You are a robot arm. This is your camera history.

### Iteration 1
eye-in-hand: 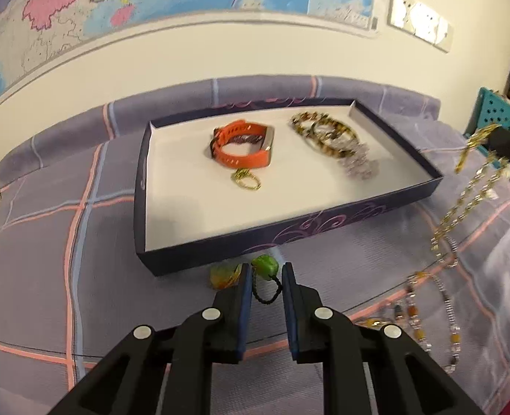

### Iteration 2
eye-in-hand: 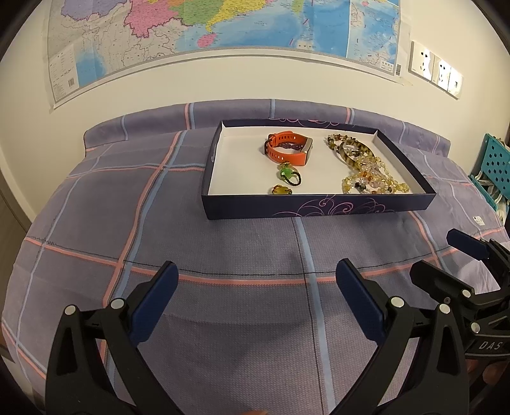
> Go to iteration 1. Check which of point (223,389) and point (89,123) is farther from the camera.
point (89,123)
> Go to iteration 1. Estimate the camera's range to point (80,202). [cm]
about 18.5 centimeters
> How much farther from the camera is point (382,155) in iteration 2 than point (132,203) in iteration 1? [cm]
10.4 centimeters
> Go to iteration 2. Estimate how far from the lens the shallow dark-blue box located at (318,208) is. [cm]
about 18.6 centimeters
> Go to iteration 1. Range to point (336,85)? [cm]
about 34.2 centimeters
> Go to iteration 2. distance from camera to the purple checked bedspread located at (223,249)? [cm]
about 16.6 centimeters
